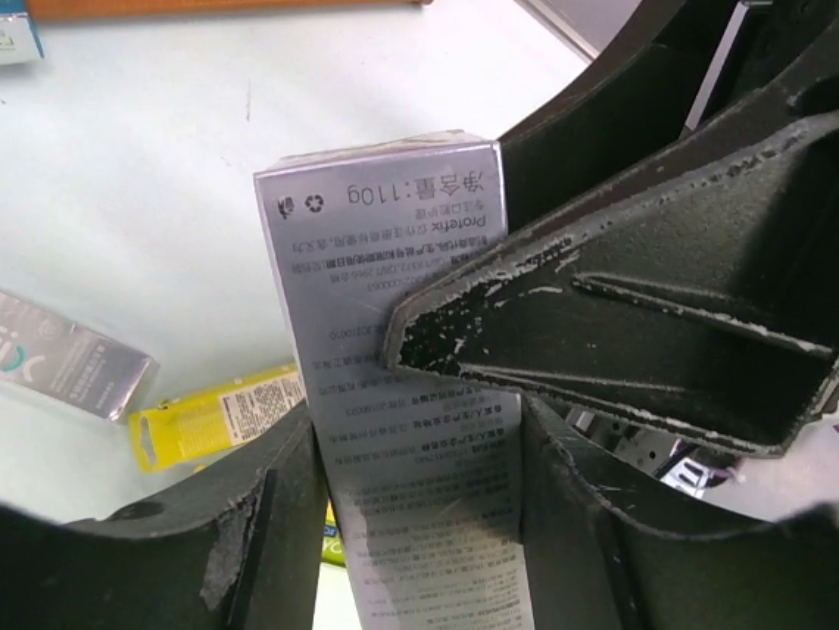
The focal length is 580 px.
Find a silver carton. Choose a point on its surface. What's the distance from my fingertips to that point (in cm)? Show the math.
Where the fingertips would meet: at (423, 404), depth ≈ 14.9 cm
Silver carton: at (34, 349), depth ≈ 32.0 cm
Ahead = object depth − fingertip depth = 32.0 − 14.9 = 17.1 cm
Right of the fingertips ≈ -22.1 cm
Down from the fingertips ≈ -1.0 cm
Distance = √(ahead² + right² + down²) = √(17.1² + (-22.1)² + (-1.0)²) = 28.0 cm
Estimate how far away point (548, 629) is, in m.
0.105
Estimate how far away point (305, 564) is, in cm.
11.0
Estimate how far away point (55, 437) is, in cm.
34.3
